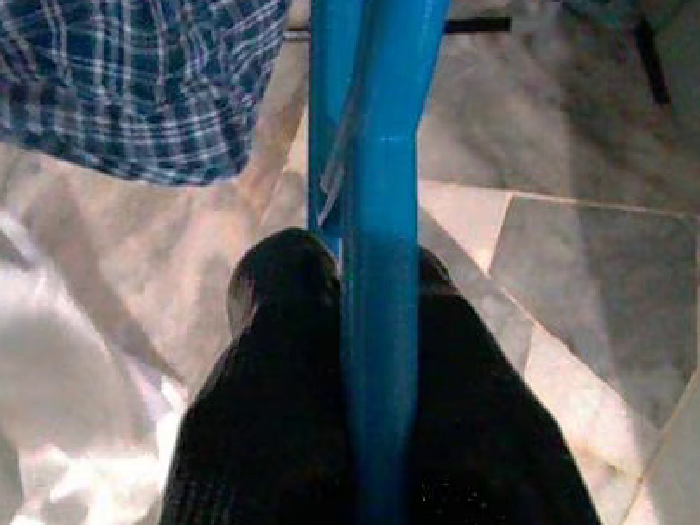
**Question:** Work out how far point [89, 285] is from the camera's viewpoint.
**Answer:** 0.672 m

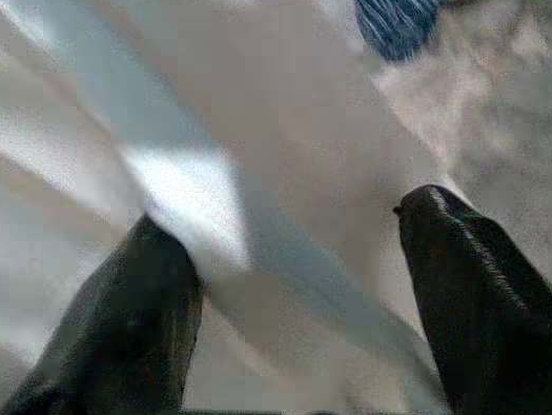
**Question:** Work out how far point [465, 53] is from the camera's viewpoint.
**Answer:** 0.853 m

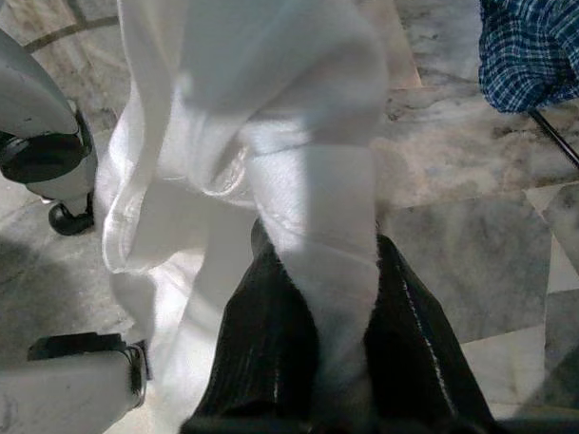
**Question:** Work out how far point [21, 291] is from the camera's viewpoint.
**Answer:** 0.661 m

